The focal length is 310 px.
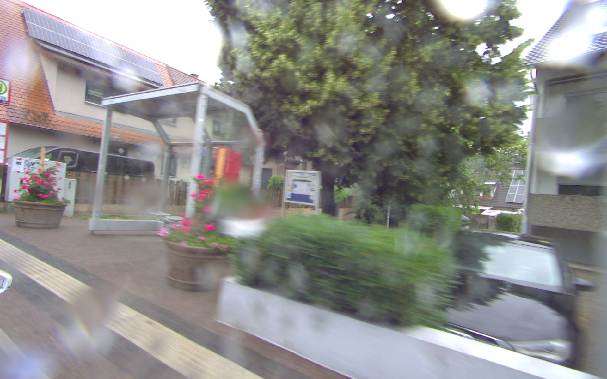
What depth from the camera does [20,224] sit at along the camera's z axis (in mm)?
5801

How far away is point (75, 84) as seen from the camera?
12681mm

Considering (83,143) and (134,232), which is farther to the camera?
(83,143)

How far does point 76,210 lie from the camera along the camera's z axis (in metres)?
9.24

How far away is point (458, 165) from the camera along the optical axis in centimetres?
1000

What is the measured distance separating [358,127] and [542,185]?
11.1 metres

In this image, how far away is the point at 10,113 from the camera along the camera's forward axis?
10.8 meters

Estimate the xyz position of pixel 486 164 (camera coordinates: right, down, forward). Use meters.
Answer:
(14.95, -2.65, 25.75)

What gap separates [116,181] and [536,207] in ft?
49.1

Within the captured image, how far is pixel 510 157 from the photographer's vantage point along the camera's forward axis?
24941 mm

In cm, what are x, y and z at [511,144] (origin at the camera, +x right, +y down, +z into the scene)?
(611, -153, 922)

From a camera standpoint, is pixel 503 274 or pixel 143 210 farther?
pixel 143 210

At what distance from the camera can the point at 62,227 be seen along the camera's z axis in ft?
21.3

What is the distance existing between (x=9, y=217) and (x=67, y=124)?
6.65 meters

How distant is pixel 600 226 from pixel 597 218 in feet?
0.93

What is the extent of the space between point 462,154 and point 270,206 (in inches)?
376

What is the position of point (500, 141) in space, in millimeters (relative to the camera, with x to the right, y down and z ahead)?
(5486, -1538, 8752)

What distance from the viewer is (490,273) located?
4.46 metres

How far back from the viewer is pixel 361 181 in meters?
8.51

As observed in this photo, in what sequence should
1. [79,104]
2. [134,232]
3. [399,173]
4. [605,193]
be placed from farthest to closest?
[79,104], [605,193], [399,173], [134,232]

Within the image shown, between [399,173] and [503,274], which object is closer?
[503,274]

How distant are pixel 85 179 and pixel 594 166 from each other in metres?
17.7

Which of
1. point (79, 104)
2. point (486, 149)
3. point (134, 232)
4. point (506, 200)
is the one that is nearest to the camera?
point (134, 232)
